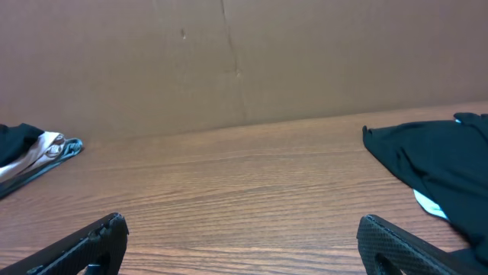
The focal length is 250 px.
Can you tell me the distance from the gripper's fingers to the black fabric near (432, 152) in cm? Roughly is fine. 42 centimeters
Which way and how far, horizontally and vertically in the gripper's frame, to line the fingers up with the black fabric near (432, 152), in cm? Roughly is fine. right: 30 centimeters / down: 11 centimeters
